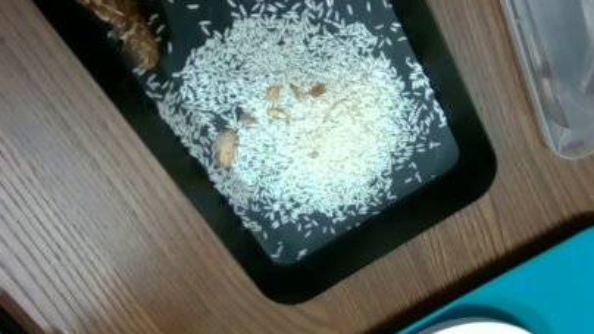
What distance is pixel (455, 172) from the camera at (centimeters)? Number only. 35.1
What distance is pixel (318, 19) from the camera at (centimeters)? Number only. 31.2
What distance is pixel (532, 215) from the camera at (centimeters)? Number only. 37.9
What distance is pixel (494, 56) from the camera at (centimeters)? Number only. 33.4
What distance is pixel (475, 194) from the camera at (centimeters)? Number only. 33.4
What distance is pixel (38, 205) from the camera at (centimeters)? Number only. 33.3
